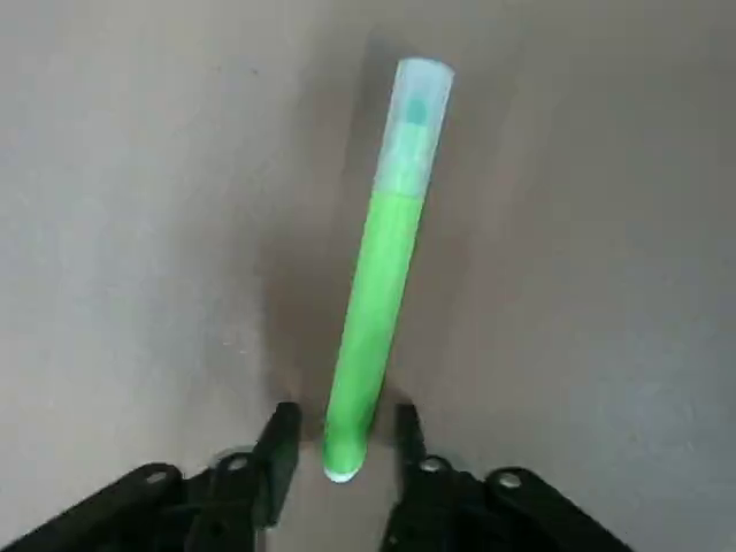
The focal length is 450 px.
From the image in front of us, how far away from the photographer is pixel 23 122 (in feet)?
0.43

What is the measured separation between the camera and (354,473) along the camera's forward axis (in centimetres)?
15.0

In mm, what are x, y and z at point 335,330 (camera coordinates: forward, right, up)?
(148, -11, -16)

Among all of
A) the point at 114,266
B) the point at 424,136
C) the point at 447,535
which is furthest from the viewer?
the point at 114,266

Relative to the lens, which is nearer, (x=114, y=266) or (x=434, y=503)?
(x=434, y=503)

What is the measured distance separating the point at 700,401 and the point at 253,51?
0.594 feet

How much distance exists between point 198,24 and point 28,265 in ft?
0.31

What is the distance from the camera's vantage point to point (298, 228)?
0.14 metres

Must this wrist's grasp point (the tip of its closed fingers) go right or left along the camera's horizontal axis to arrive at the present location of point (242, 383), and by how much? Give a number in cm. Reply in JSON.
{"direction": "left", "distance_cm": 3.6}

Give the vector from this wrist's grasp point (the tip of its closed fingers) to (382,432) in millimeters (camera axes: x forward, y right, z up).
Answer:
(2, 13, -3)

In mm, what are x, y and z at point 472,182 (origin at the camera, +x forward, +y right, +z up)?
(133, 30, 30)

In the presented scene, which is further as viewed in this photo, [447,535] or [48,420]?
[48,420]

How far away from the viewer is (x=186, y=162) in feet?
0.44

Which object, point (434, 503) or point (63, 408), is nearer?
point (434, 503)

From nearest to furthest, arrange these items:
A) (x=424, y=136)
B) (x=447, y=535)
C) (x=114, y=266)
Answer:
(x=447, y=535) < (x=424, y=136) < (x=114, y=266)

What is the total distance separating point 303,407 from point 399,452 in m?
0.05

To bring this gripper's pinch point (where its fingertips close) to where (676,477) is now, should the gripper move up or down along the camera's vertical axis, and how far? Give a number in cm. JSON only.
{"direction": "down", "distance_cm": 2.0}

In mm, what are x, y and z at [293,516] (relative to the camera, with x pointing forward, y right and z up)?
(169, -29, -90)

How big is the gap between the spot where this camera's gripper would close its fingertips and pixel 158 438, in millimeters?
70

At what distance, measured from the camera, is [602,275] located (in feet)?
0.46

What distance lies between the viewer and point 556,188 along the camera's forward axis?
0.13 meters

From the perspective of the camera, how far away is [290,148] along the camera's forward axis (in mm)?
132

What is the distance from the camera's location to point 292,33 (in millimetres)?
123

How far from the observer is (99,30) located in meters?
0.12

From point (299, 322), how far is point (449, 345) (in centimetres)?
5.0

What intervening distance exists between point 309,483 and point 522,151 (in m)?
0.14
